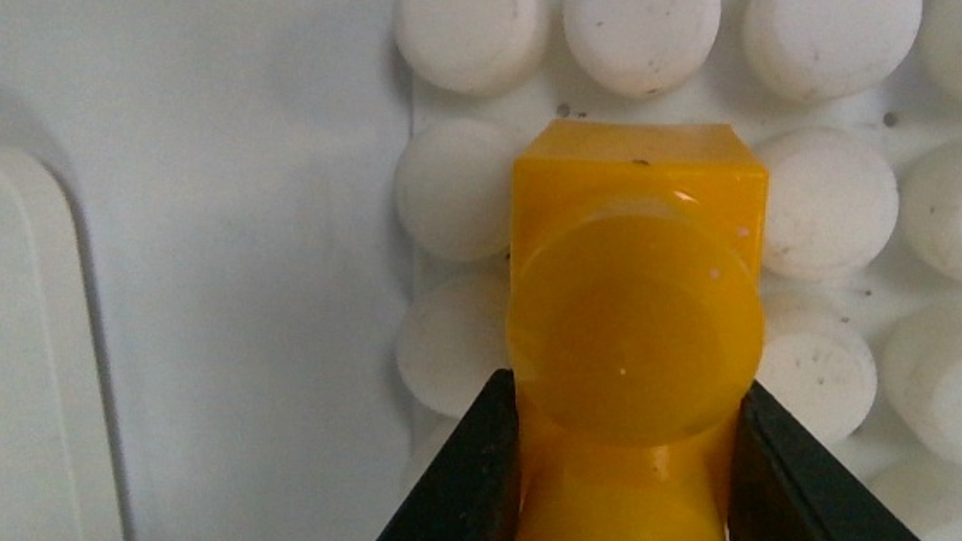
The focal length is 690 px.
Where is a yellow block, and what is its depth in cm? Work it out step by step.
Pixel: (635, 364)
Edges: (518, 391), (746, 393)
Span in the image = √((746 - 518)² + (393 - 391)²) = 228 px
Actual span ≈ 2.7 cm
Depth = focal length · actual span / span in the image = 690 · 2.7 / 228 = 8.2 cm
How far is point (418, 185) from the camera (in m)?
0.134
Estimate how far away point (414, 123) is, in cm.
15.3
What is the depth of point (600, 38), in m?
0.123
